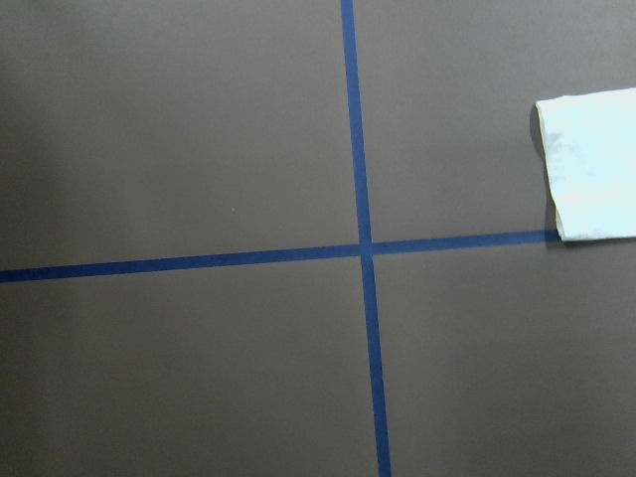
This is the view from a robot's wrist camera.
Please give distance of the cuff at column 591, row 170 from the spot at pixel column 96, row 75. 41.2 cm.
What is the distance between the camera and the cuff at column 591, row 170? 37.0 cm.
In this image, is the spot at pixel column 96, row 75 over 20 cm away from the camera? Reply YES or NO. YES.
How far is the spot at pixel column 179, row 65 from where the picture was taken? 38.4 cm.
I'd like the distance from the camera to the spot at pixel column 256, row 206. 37.6 cm.
How far apart are the spot at pixel column 256, row 206 and the spot at pixel column 299, row 258 in real space, point to point? 5.5 cm.
Is the spot at pixel column 491, row 202 nearer than 90 cm to the camera or not? Reply YES or NO. YES.
what depth is the spot at pixel column 299, row 258 at 37.3 cm.
